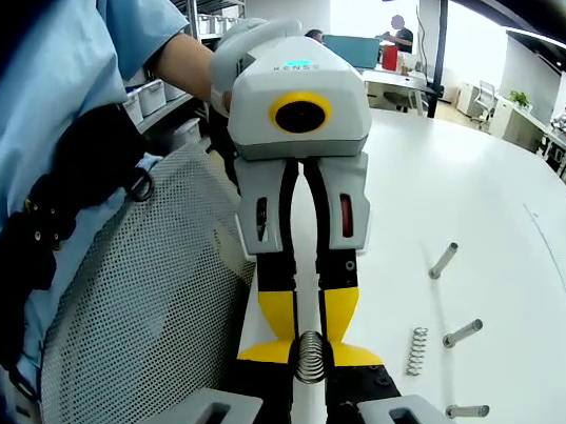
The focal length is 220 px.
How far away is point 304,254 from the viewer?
27.7 cm

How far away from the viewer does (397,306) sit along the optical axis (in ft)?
0.68

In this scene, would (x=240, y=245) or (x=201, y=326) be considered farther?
(x=240, y=245)

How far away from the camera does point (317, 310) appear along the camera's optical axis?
0.722ft

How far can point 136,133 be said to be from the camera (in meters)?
0.20

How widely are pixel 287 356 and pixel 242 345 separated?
14.7 centimetres

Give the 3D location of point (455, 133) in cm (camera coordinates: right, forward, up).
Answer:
(56.3, 54.9, 28.5)

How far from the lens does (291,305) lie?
0.12m

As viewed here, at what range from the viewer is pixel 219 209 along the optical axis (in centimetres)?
27.8

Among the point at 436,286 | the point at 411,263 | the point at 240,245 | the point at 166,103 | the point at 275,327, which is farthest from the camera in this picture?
the point at 166,103

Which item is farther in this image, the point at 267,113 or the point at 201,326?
the point at 201,326

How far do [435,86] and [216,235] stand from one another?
103.2 cm

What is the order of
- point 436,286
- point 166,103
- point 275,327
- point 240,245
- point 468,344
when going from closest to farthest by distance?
1. point 275,327
2. point 468,344
3. point 436,286
4. point 240,245
5. point 166,103

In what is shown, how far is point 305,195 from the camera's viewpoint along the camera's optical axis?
14.12 inches

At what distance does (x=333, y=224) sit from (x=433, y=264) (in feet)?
0.69

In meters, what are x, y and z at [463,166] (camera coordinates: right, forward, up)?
(0.425, 0.401, 0.123)

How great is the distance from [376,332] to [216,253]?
8.10 inches

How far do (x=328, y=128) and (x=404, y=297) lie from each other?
213 millimetres

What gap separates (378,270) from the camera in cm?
24.5

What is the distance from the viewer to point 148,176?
0.651 ft

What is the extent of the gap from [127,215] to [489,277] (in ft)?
1.49

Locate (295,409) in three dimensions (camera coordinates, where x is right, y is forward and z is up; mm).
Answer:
(7, 146, -181)

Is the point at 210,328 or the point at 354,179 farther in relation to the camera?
the point at 210,328
